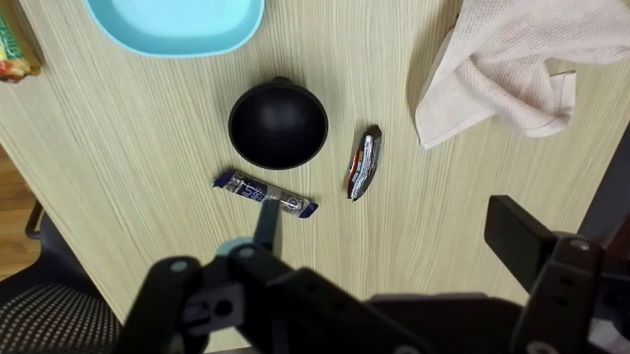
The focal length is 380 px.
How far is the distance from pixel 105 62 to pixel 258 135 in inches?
7.96

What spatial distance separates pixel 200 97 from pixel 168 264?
42.3 cm

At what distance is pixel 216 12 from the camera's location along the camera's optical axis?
433 mm

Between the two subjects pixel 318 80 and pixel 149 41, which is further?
pixel 318 80

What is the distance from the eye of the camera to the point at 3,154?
1293mm

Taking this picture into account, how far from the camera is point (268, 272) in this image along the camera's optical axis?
0.337 feet

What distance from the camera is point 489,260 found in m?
0.762

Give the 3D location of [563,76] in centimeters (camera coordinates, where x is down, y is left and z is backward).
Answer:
(-14.0, -34.6, -53.0)

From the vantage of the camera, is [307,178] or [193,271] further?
[307,178]

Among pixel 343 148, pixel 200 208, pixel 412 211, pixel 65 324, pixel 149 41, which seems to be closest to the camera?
pixel 149 41

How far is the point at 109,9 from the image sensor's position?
410mm

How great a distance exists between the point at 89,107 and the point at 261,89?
0.235 m

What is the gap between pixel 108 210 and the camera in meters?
0.590

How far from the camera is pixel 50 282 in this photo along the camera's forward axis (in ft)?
3.101

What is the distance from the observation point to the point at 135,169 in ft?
1.805

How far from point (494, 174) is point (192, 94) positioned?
0.484 m

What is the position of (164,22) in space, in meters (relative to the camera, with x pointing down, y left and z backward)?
(-0.178, 0.174, -0.434)
